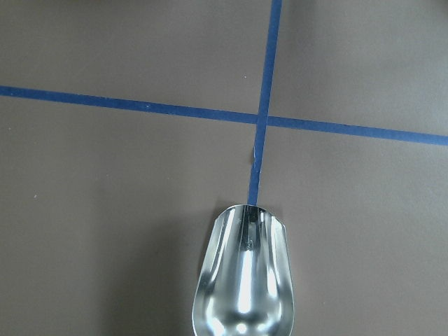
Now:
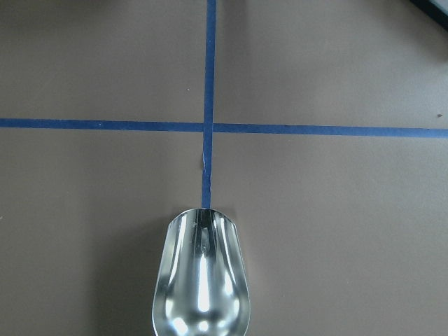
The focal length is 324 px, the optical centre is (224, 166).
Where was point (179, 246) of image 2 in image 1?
[224, 243]
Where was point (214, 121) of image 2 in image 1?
[269, 114]
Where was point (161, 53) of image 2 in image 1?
[219, 35]
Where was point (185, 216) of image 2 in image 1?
[232, 212]
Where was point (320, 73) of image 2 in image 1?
[388, 72]
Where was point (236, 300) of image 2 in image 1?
[279, 304]
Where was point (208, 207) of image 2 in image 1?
[254, 204]
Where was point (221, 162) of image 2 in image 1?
[273, 157]
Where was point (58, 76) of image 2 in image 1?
[107, 50]
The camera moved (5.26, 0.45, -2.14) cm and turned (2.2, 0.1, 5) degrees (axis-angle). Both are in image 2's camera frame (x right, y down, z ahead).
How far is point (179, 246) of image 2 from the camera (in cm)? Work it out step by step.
Match in image 1: (224, 243)
Lens distortion: small
Without the rotation = (224, 243) rotated by (-2.2, -0.1, -5) degrees = (231, 256)
Shift in x = 231 - 179 = 52 px
Pixels from centre = 231 - 224 = 7 px
Depth = (focal length * move right - pixels from centre * move ahead) / shift = (324 * 5.26 - 7 * (-2.14)) / 52 = (1704.24 - (-14.98)) / 52 = 1719.22 / 52 = 33.1 cm
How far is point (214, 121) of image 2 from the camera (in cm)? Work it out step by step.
Match in image 1: (269, 114)
Lens distortion: small
Without the rotation = (269, 114) rotated by (-2.2, -0.1, -5) degrees = (264, 123)
Shift in x = 264 - 214 = 50 px
Pixels from centre = 264 - 224 = 40 px
Depth = (focal length * move right - pixels from centre * move ahead) / shift = (324 * 5.26 - 40 * (-2.14)) / 50 = (1704.24 - (-85.6)) / 50 = 1789.84 / 50 = 35.8 cm
